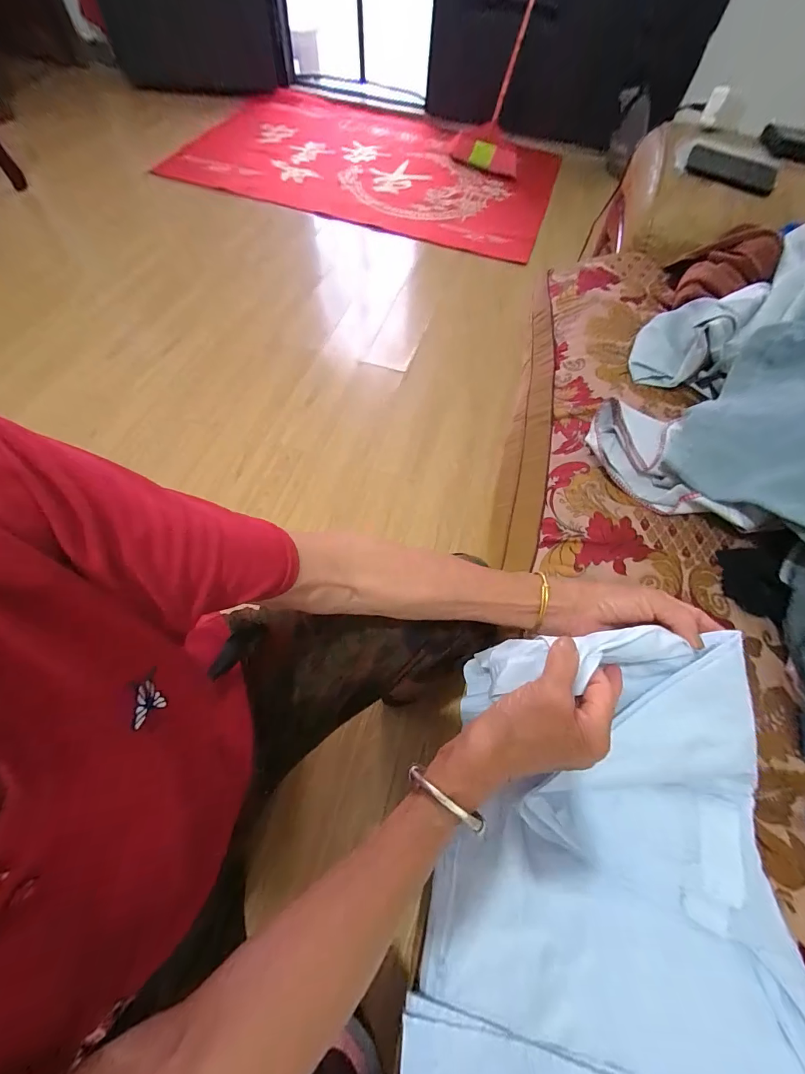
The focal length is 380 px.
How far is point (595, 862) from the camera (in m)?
0.205
